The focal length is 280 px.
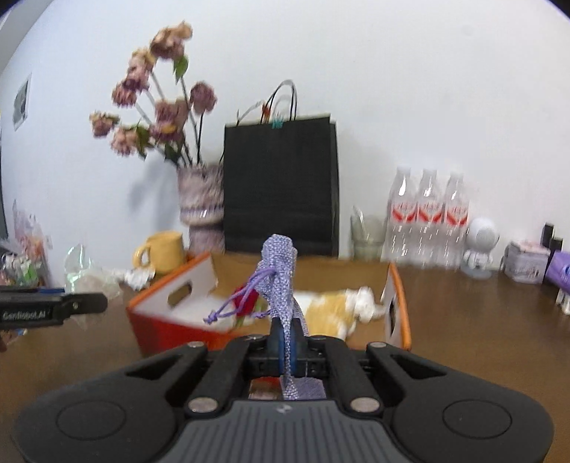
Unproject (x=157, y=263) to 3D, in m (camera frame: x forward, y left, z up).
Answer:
(0.598, 0.300, -0.070)

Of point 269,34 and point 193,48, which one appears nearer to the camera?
point 269,34

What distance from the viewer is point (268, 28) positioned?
23.39 inches

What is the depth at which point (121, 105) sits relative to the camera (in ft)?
1.82

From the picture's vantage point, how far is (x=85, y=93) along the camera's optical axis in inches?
33.87

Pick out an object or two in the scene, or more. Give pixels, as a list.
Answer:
- purple knit drawstring pouch [281,274]
- red flower [249,303]

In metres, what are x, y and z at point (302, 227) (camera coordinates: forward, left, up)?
(0.575, -0.037, 0.009)

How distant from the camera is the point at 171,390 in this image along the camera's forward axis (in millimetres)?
57

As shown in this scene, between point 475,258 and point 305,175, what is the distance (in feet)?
1.42

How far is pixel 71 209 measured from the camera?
103.7cm

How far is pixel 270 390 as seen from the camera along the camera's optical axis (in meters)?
0.25

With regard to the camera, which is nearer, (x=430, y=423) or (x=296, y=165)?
(x=430, y=423)

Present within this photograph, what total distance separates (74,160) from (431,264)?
1.42 metres

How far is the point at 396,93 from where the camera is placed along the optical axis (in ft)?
1.80

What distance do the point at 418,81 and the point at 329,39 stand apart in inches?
9.25

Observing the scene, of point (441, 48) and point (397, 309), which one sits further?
point (441, 48)

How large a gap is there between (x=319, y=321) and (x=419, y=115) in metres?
0.52

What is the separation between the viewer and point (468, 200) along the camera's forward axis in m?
0.51
